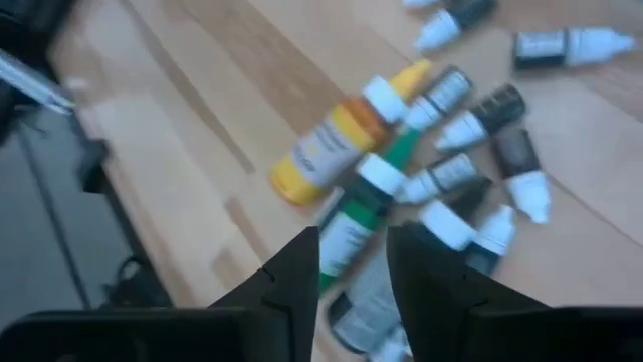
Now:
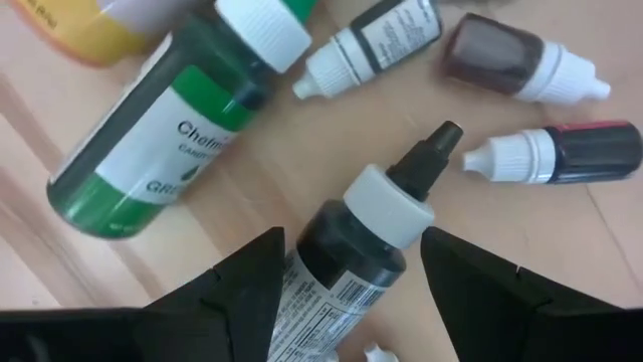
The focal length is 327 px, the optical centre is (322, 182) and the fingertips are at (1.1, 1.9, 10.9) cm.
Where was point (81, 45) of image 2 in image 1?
[296, 197]
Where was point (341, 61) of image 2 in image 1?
[422, 187]
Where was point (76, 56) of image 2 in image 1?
[293, 203]
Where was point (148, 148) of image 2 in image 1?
[332, 243]
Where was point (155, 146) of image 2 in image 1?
[335, 242]
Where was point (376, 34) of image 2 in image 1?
[441, 173]
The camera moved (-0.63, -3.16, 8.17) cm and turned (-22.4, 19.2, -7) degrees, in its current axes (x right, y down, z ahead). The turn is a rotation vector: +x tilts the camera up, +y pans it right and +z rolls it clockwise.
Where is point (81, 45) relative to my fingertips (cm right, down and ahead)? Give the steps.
Match in image 1: (296, 197)
Lens distortion: small
With the camera's turn undone = (296, 197) rotated by (22.4, -19.2, 7) degrees = (178, 47)
Shift in x = 178 − 81 = 97 px
Pixels from centre = 178 − 322 = -144 px
Depth = (focal length × move right − pixels from centre × move ahead) / shift = (327 × (-0.63) − (-144) × 8.17) / 97 = (-206.01 − (-1176.48)) / 97 = 970.47 / 97 = 10.0 cm
Right of the camera = (x − centre x) × depth / focal length = (81 − 322) × 10.0 / 327 = -7.4 cm
Down from the camera = (y − centre y) × depth / focal length = (45 − 182) × 10.0 / 327 = -4.2 cm
Offset = (right, down, depth) − fingertips = (-7.4, -4.2, 10.0) − (1.1, 1.9, 10.9) = (-8.5, -6.1, -0.9) cm
Would the fingertips close on that exact spot? no
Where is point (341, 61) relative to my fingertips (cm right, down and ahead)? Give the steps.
Match in image 1: (422, 187)
Lens distortion: small, but there's too little parallax to triangulate reliably
Depth by eye ≈ 9.9 cm
Right of the camera = (x − centre x) × depth / focal length = (341 − 322) × 9.9 / 327 = 0.6 cm
Down from the camera = (y − centre y) × depth / focal length = (61 − 182) × 9.9 / 327 = -3.7 cm
Offset = (right, down, depth) − fingertips = (0.6, -3.7, 9.9) − (1.1, 1.9, 10.9) = (-0.5, -5.6, -1.0) cm
Would the fingertips close on that exact spot? no
